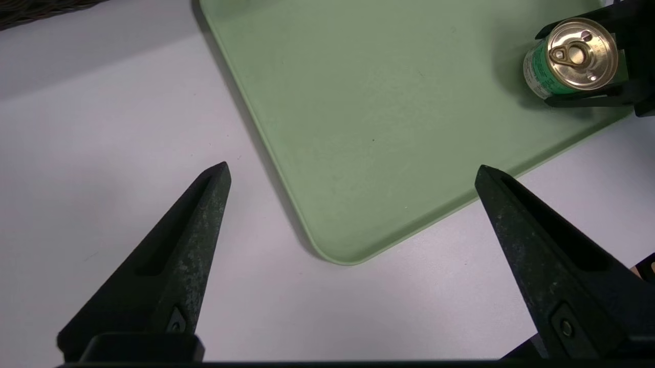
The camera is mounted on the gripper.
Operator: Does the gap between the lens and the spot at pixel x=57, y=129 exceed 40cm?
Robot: no
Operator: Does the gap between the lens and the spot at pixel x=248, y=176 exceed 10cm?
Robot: yes
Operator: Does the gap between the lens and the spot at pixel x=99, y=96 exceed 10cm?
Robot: yes
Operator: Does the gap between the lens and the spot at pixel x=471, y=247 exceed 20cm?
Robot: yes
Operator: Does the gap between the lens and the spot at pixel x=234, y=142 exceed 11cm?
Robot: yes
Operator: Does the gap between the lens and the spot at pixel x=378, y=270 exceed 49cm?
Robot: no
